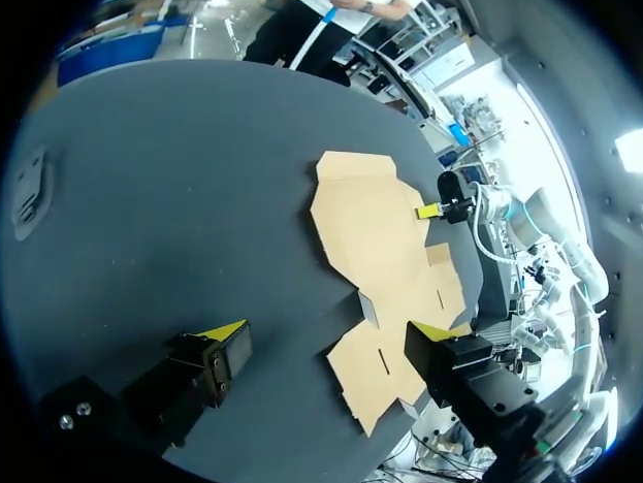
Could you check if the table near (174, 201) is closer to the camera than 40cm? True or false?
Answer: True
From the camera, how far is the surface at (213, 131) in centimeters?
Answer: 21.2
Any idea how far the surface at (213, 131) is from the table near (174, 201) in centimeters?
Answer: 10.3
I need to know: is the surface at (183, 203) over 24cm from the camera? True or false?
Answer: False
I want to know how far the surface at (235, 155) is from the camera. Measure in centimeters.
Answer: 22.1
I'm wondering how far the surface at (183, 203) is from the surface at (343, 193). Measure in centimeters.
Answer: 20.6
